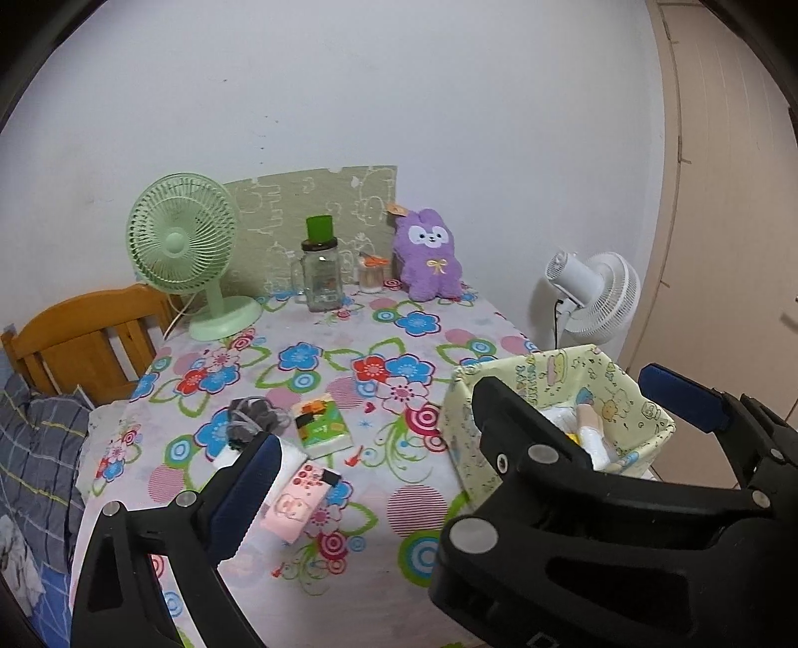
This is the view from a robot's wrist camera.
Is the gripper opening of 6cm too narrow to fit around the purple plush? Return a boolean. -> true
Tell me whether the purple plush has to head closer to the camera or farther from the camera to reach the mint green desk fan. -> closer
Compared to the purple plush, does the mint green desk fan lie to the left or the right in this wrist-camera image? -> left
